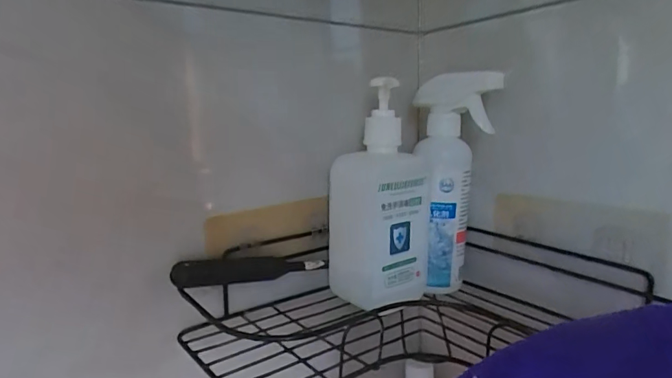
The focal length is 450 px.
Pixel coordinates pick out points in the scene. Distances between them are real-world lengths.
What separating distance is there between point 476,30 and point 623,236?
0.779 feet

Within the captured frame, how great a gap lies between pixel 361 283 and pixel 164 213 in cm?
16.9

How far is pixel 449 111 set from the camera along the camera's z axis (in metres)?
0.416

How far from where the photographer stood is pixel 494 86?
386 millimetres

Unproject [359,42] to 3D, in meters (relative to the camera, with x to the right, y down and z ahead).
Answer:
(0.028, -0.173, 0.530)

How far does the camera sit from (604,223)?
36.2cm

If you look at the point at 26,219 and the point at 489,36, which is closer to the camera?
the point at 26,219

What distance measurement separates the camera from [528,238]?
416 millimetres

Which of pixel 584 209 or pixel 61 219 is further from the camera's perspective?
pixel 584 209

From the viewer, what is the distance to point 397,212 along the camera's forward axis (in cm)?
38.2

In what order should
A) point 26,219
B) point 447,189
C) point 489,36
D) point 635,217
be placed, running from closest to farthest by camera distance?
1. point 26,219
2. point 635,217
3. point 447,189
4. point 489,36

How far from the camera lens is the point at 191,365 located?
13.63 inches

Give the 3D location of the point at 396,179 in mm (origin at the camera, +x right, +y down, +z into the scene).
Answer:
(50, -8, 369)

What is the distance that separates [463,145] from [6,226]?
1.164 feet

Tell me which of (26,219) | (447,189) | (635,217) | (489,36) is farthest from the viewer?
(489,36)

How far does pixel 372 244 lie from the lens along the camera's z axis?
0.374 m

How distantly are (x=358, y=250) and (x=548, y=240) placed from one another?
174mm

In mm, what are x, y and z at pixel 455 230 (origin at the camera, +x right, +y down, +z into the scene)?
(111, 38, 417)

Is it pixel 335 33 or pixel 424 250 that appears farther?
pixel 335 33

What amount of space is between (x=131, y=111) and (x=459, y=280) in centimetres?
32.2

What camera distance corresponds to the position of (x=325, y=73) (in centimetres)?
64.3

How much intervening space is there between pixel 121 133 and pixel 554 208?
0.352 metres

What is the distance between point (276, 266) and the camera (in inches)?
14.92
